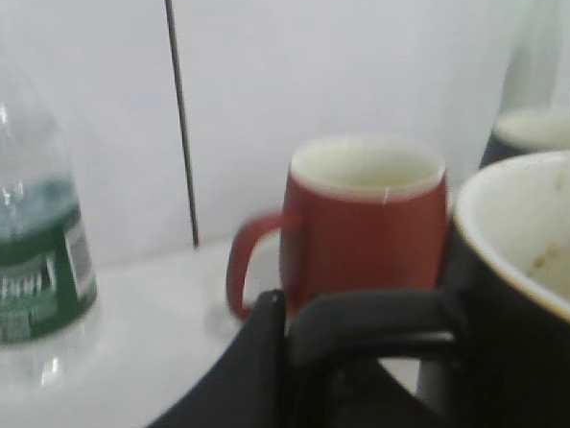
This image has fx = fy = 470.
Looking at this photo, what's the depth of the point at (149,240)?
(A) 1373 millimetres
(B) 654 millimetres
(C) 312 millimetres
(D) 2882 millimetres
(C)
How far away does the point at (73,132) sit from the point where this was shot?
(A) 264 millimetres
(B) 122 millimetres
(A)
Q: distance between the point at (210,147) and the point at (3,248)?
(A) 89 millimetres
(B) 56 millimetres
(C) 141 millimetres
(C)
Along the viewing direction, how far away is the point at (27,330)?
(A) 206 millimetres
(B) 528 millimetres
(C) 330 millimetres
(A)
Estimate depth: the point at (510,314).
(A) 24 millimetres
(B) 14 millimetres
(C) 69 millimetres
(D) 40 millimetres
(C)
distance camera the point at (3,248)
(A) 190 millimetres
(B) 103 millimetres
(A)
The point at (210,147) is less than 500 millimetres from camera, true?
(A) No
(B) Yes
(B)
